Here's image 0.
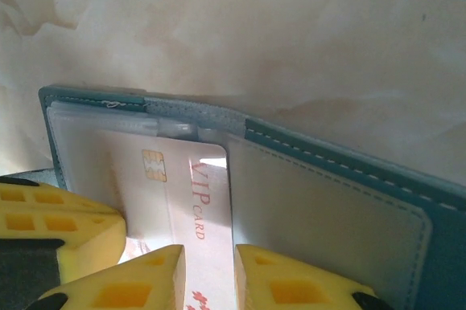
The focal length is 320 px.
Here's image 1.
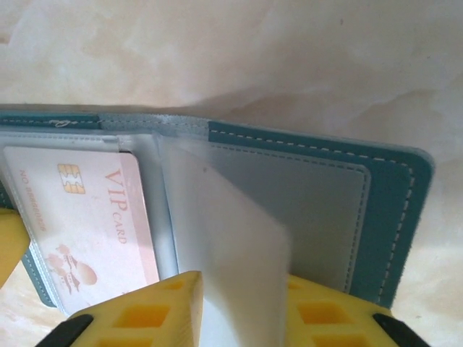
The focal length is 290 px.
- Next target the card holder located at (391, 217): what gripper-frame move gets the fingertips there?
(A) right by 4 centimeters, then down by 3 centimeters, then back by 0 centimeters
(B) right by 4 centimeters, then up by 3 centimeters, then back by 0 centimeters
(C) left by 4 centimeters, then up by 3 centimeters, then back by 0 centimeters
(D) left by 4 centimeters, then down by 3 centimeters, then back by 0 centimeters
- B
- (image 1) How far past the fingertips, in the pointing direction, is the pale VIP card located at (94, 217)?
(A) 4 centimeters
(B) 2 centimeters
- B
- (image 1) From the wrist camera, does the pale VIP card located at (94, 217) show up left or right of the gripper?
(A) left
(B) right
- A
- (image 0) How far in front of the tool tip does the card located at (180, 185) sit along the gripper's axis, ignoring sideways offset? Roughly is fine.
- 2 centimeters
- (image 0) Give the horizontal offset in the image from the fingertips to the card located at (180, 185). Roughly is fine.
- Left by 1 centimeter
